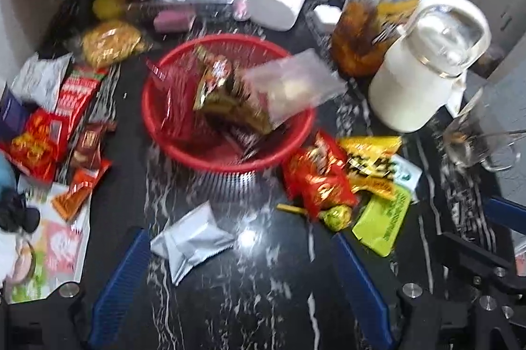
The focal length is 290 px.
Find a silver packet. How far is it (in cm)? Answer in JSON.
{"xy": [191, 245], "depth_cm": 24.6}
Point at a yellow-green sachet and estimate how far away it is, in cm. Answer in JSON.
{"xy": [381, 221], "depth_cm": 29.0}
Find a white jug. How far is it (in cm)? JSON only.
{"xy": [419, 80], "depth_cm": 27.0}
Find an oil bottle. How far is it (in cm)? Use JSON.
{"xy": [372, 22], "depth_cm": 30.5}
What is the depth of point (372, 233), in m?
0.285
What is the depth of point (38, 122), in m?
0.303
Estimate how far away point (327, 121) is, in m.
0.355
